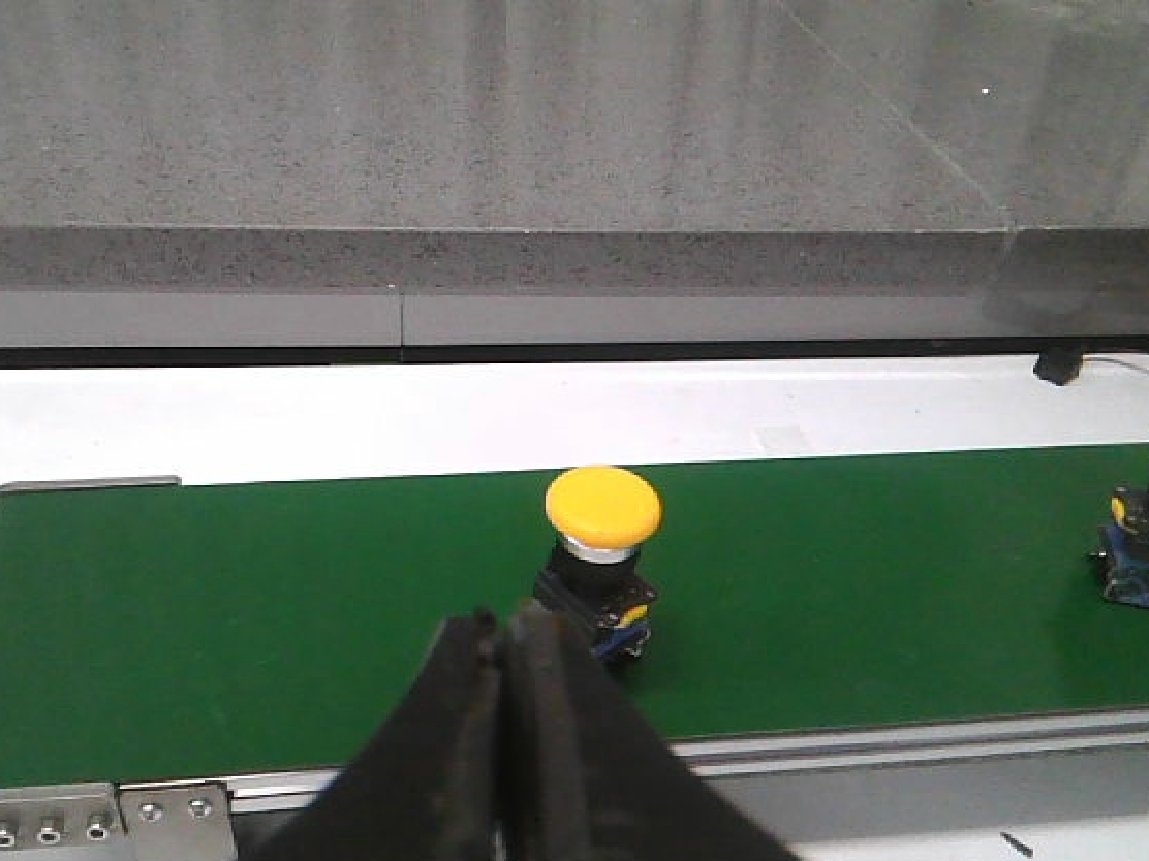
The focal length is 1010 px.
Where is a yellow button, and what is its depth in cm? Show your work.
Position in the image: (606, 506)
Edges: (546, 506), (660, 506)
Size in the image = 660 - 546 = 114 px
Real size: about 3.7 cm
Depth = focal length * real size / size in the image = 1010 * 3.7 / 114 = 32.8 cm
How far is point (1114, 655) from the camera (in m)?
0.380
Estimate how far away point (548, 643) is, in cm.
10.7
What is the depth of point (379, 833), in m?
0.072
